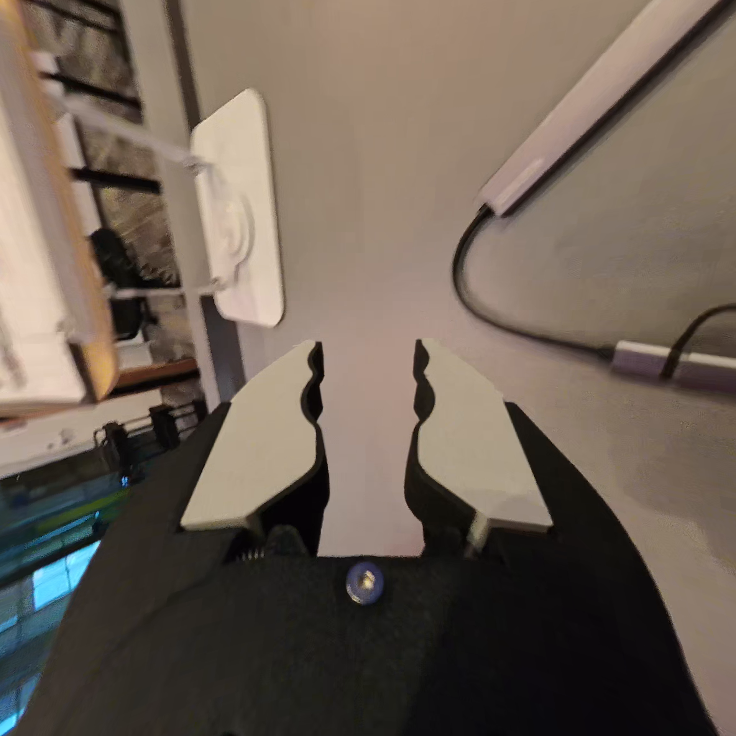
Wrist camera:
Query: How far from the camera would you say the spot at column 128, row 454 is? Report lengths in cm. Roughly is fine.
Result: 196 cm
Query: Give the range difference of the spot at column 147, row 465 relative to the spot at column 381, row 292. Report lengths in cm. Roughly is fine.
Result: 429 cm
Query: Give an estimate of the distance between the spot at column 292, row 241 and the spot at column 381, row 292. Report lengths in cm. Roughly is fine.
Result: 12 cm
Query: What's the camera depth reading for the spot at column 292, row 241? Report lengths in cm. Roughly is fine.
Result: 31 cm
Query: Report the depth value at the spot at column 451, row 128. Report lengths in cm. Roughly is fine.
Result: 18 cm
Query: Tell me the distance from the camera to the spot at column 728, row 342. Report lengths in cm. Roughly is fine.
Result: 13 cm
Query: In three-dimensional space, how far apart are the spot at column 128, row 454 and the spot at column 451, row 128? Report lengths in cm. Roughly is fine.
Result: 247 cm
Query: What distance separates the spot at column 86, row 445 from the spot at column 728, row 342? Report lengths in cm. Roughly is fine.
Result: 447 cm
